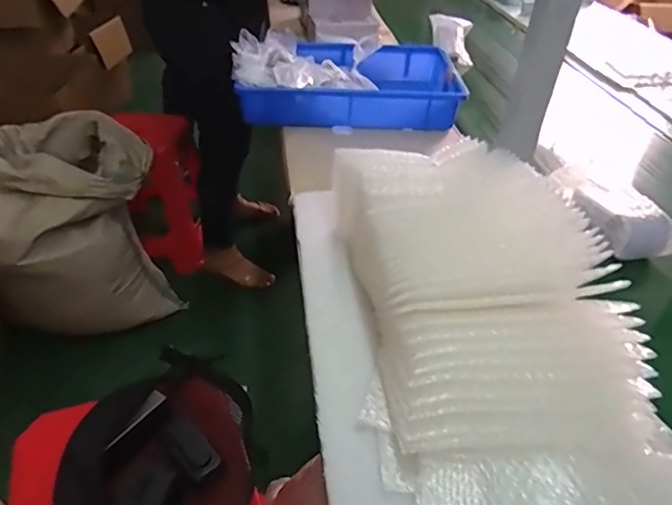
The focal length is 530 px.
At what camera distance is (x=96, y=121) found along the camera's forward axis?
1470 mm

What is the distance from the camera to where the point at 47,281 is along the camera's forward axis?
1327 millimetres

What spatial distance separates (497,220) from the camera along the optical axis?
22.12 inches

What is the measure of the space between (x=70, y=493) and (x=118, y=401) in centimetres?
12.0

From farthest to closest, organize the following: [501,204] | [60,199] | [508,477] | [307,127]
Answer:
[60,199] > [307,127] > [501,204] > [508,477]

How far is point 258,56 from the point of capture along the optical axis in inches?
40.89

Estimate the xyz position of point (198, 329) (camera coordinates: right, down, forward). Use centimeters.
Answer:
(-42.6, 23.9, 160.4)

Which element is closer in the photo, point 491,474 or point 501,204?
point 491,474

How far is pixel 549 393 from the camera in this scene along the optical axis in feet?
1.486

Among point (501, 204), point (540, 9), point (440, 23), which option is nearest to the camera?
point (501, 204)

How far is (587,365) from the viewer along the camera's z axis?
47.1 centimetres

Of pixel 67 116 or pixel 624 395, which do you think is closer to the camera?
pixel 624 395

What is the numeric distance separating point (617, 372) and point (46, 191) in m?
1.286

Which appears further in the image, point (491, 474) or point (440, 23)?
point (440, 23)

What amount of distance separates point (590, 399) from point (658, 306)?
2.282ft

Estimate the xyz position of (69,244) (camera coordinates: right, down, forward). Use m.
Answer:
(-0.686, -0.020, 1.327)

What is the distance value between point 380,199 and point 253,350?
114.2 cm

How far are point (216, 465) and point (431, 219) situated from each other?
39.8 cm

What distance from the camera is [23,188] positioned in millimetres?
1294

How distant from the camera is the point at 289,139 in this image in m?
1.032

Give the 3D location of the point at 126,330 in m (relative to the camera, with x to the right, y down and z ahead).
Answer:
(-0.624, 0.231, 1.527)

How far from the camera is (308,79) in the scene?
1.022m

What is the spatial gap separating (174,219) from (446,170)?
138.8 cm
